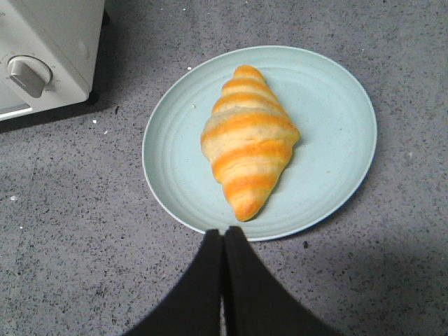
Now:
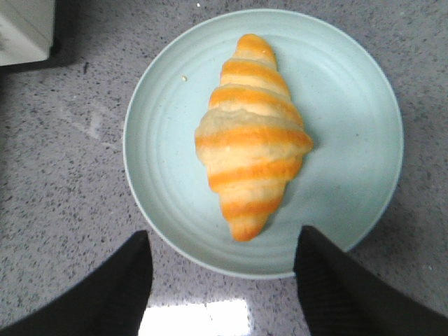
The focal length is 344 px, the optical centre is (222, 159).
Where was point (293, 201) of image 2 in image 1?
[290, 186]
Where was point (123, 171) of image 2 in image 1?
[142, 179]
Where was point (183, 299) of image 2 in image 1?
hidden
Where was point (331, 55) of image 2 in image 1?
[310, 73]
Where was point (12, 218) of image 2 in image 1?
[47, 226]
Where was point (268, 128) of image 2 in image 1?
[256, 114]
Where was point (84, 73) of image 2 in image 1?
[115, 113]
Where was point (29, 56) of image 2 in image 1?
[73, 96]
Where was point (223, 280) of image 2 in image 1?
hidden
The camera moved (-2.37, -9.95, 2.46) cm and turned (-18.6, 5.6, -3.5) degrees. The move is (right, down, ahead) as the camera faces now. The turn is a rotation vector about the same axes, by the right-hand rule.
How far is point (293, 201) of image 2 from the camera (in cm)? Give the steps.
Match in image 1: (290, 186)
Lens distortion: small
With the camera's turn undone = (290, 186) rotated by (18.6, -5.6, 3.5) degrees = (258, 76)
Shift in y = 76 − 201 = -125 px
Pixels from centre = 76 − 159 = -83 px
Depth = (focal length × move down − pixels from centre × move ahead) ÷ shift = (344 × (-9.95) − (-83) × 2.46) ÷ (-125) = (-3422.8 − (-204.18)) ÷ (-125) = -3218.62 ÷ (-125) = 25.7 cm
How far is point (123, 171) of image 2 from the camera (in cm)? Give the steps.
Match in image 1: (142, 179)
Lens distortion: small
With the camera's turn undone = (142, 179) rotated by (18.6, -5.6, 3.5) degrees = (104, 57)
Shift in y = 57 − 171 = -114 px
Pixels from centre = 57 − 159 = -102 px
Depth = (focal length × move down − pixels from centre × move ahead) ÷ shift = (344 × (-9.95) − (-102) × 2.46) ÷ (-114) = (-3422.8 − (-250.92)) ÷ (-114) = -3171.88 ÷ (-114) = 27.8 cm
